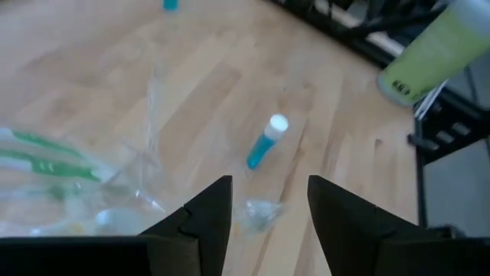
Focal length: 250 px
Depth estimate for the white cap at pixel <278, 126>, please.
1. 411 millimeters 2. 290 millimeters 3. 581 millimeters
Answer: 2.
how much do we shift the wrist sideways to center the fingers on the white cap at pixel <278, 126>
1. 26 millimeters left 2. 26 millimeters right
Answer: 2.
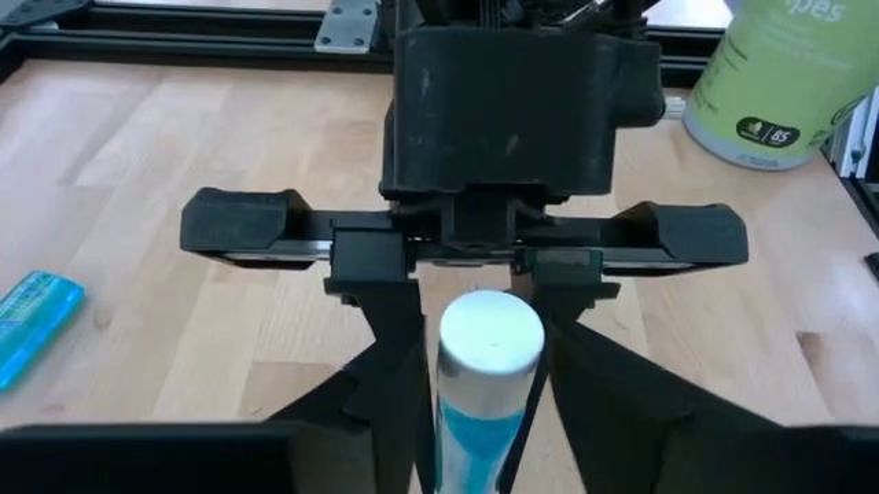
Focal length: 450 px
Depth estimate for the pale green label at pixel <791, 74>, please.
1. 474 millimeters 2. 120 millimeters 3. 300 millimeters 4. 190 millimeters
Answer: 3.
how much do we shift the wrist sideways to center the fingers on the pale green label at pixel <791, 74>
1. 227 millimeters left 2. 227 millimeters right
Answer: 2.
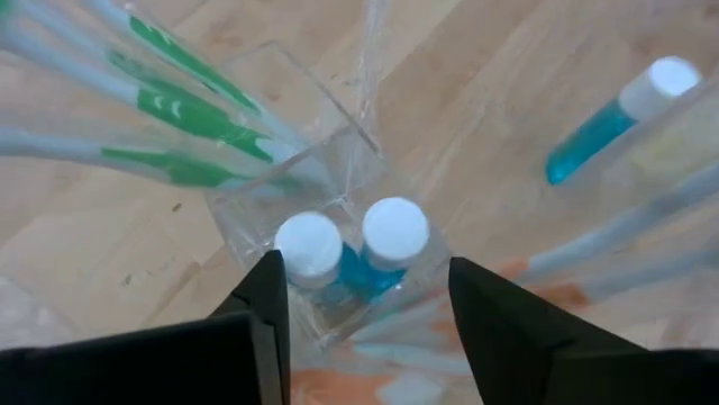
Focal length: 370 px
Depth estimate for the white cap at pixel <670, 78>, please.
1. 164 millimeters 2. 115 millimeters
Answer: 1.
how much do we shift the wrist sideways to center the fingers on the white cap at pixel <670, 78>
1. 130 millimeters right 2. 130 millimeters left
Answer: 1.
